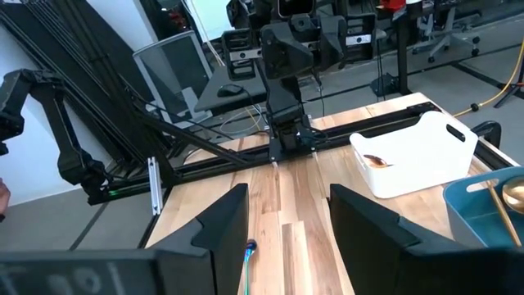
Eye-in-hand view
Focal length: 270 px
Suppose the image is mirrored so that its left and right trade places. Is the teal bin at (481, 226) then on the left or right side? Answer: left
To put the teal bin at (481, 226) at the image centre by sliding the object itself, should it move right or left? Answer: left
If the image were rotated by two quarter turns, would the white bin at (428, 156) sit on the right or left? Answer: left
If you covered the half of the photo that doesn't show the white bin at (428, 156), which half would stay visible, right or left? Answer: right
